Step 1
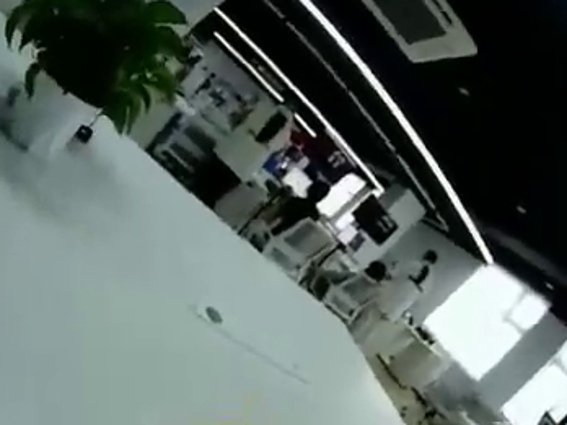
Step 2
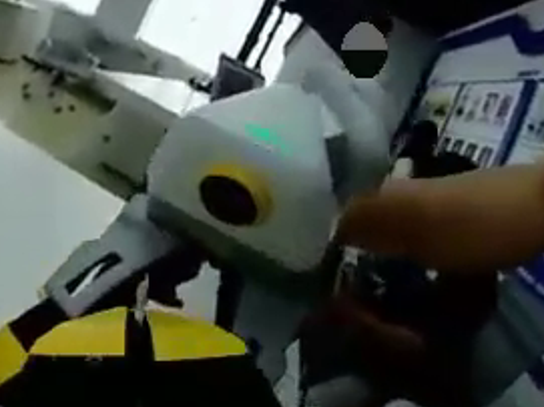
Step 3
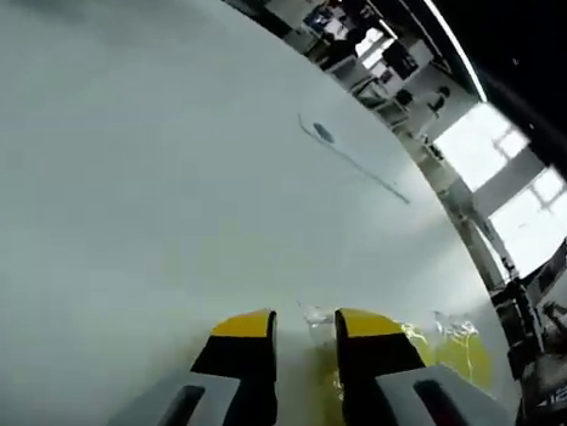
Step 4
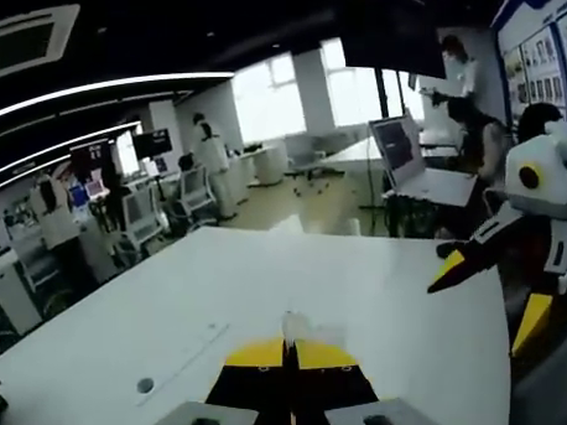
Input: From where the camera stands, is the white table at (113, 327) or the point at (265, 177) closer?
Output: the white table at (113, 327)
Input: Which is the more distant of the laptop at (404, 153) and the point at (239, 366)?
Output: the laptop at (404, 153)
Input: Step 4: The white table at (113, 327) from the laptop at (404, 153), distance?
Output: 111.3 centimeters
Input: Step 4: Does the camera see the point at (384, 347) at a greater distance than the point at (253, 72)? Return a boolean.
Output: false
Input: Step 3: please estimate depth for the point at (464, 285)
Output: 43.6 centimeters
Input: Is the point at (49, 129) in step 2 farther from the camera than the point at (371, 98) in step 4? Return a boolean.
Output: false
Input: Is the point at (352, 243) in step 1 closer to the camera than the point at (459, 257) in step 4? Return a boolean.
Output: false
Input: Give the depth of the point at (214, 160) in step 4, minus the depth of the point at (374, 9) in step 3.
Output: 114.5 centimeters
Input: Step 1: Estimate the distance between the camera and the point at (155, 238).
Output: 65.3 centimeters
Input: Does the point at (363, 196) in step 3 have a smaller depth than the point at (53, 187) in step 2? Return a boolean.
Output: true
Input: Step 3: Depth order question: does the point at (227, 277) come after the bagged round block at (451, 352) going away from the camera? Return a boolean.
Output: false
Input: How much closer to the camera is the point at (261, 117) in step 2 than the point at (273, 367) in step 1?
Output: 45.1 centimeters
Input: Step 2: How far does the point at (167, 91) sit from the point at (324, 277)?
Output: 290.3 centimeters
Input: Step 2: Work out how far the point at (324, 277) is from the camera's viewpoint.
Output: 18.0 centimeters
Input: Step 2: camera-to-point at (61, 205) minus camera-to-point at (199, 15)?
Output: -403.0 centimeters
